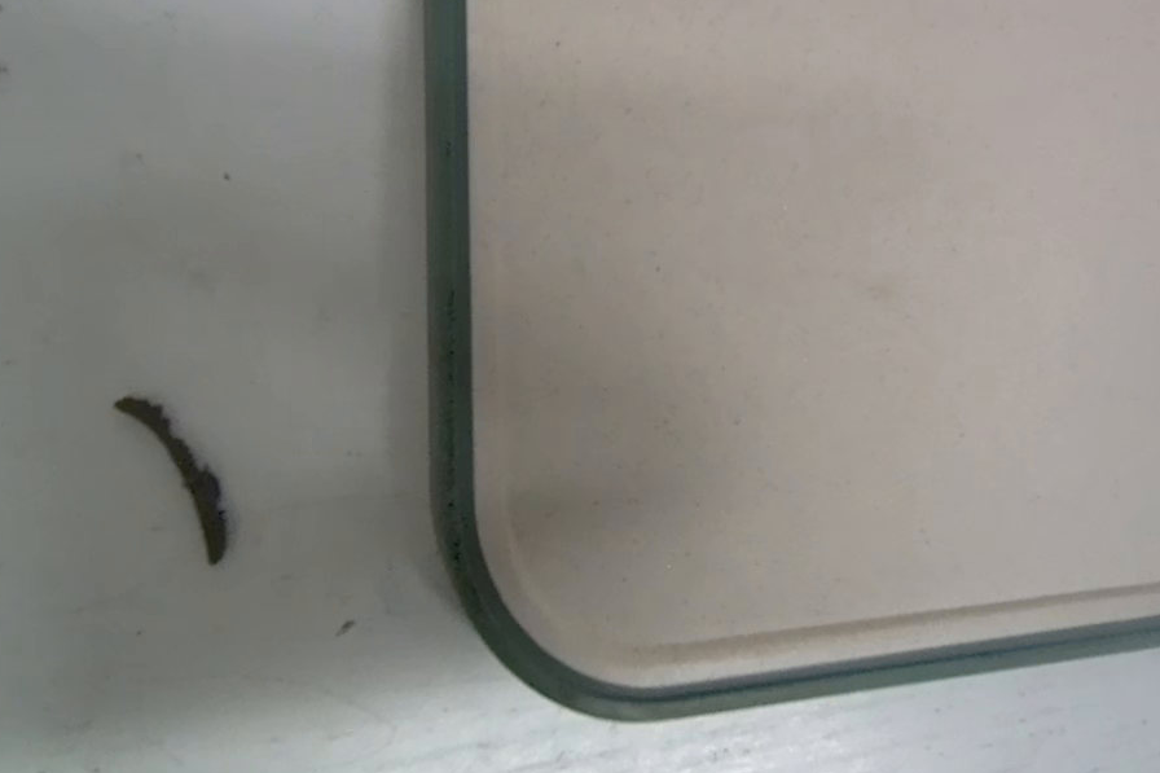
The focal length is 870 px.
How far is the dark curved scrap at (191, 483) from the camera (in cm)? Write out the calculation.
Real span ~ 2.4 cm
Endpoints: (138, 397), (227, 542)
Apparent span = sqrt((227 - 138)**2 + (542 - 397)**2) = 170 px
Depth = focal length * real span / apparent span = 870 * 2.4 / 170 = 12.3 cm
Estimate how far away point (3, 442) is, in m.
0.12
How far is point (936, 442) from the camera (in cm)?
16.4
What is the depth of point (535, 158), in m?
0.14
